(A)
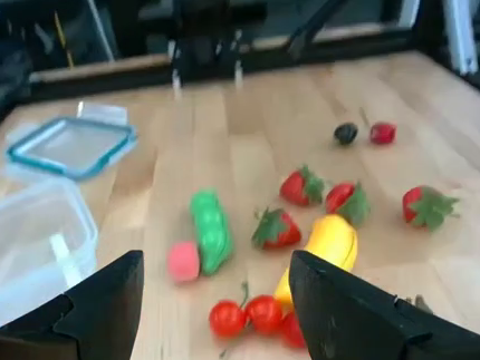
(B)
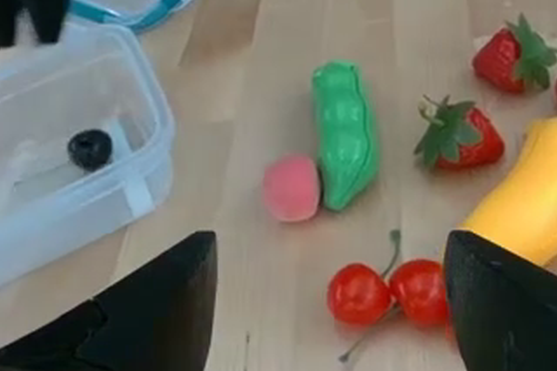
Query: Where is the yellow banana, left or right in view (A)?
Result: right
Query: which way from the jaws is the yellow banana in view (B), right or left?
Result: right
